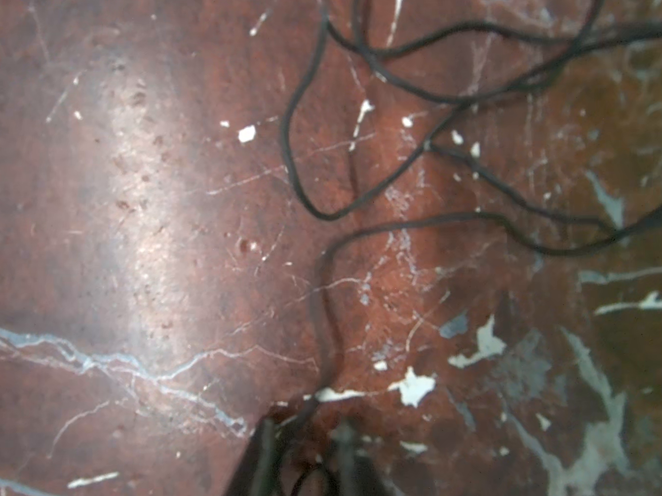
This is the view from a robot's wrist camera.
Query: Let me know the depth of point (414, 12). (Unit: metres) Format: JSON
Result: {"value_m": 0.094}
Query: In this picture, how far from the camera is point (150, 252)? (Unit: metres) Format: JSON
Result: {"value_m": 0.092}
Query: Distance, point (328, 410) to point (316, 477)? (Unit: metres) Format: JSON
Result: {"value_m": 0.019}
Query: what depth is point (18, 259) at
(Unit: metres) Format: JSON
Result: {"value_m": 0.089}
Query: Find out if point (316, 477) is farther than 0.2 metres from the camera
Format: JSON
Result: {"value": false}
